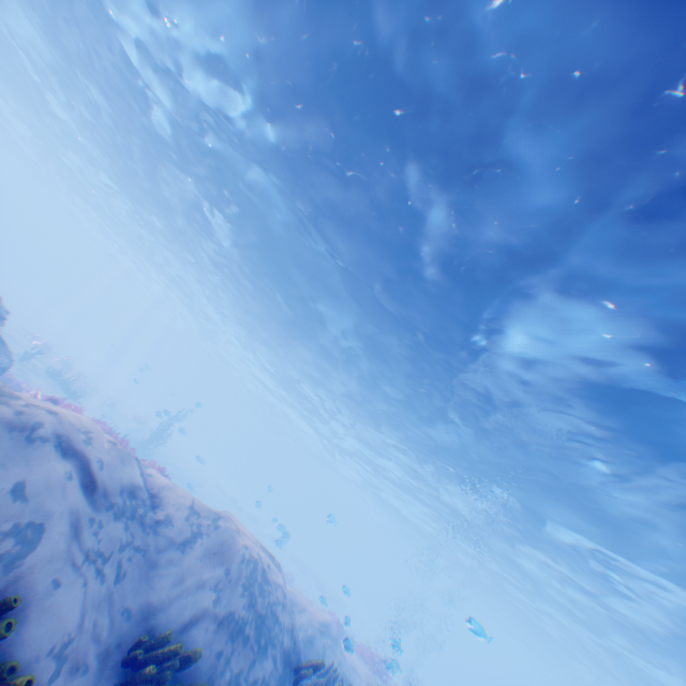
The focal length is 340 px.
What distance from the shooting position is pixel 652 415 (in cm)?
1002

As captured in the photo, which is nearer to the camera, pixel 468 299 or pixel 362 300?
pixel 468 299

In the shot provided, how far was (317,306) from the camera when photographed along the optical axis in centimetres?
1953

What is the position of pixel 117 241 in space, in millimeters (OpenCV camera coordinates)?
(-30239, -13575, 45969)

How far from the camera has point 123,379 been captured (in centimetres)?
6194

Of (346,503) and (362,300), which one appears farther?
(346,503)

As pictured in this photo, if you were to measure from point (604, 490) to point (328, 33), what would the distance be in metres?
18.3

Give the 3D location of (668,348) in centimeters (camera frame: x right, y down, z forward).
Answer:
(801, 15, 845)

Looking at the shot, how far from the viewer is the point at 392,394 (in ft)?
69.1

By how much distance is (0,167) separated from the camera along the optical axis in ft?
255

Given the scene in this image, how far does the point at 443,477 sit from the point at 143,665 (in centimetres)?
2367

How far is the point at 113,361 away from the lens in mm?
79125

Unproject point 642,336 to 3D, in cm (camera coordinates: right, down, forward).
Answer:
(755, -18, 864)

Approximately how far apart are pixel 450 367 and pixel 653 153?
9.91 meters

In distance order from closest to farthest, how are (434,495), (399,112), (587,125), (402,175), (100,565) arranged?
1. (100,565)
2. (587,125)
3. (399,112)
4. (402,175)
5. (434,495)

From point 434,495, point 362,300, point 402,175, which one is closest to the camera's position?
point 402,175

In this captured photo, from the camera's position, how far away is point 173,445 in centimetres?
4159

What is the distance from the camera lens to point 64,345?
125ft

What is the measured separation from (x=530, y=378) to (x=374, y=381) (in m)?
10.3

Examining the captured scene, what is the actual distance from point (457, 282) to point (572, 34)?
646cm

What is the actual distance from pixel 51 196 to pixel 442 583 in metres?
96.6

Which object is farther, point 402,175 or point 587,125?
point 402,175

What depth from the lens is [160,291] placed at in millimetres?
50031
